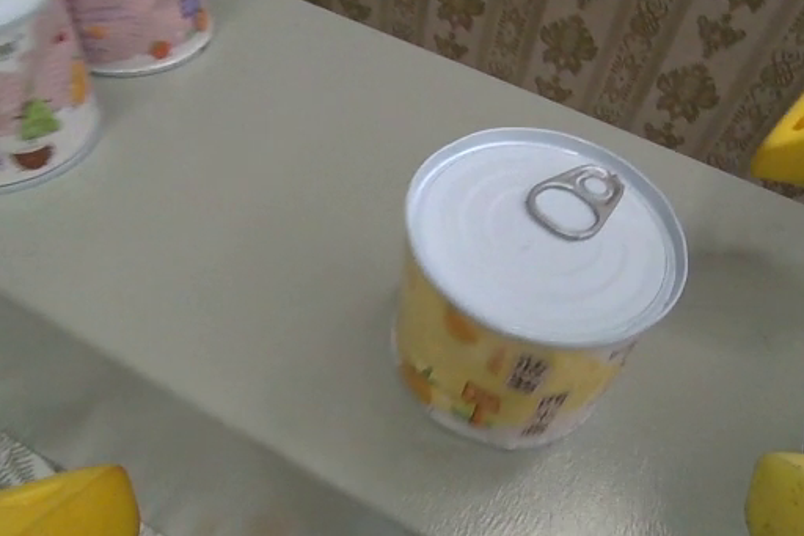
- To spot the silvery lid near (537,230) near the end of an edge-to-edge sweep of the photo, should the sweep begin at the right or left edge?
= left
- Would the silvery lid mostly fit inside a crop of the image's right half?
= yes
